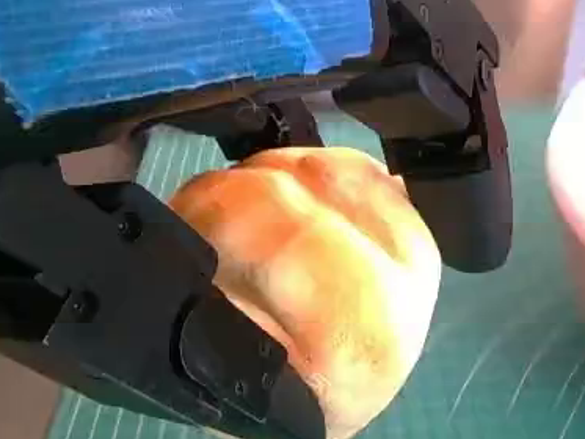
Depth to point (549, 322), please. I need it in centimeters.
28.1 centimeters

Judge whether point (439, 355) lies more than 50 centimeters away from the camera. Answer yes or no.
No

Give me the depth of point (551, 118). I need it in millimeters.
405 millimeters

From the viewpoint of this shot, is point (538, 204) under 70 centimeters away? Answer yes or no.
Yes

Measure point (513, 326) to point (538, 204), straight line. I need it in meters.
0.092 meters

